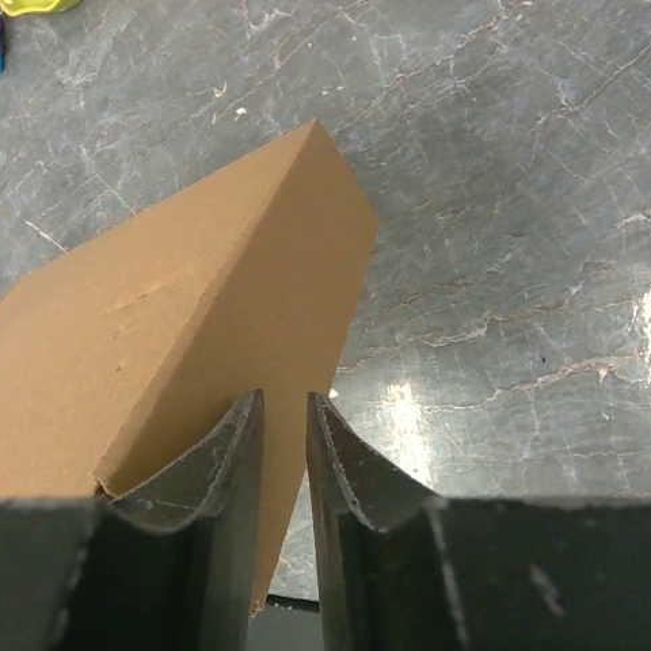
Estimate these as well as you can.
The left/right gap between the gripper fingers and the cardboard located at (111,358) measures 54 millimetres left.
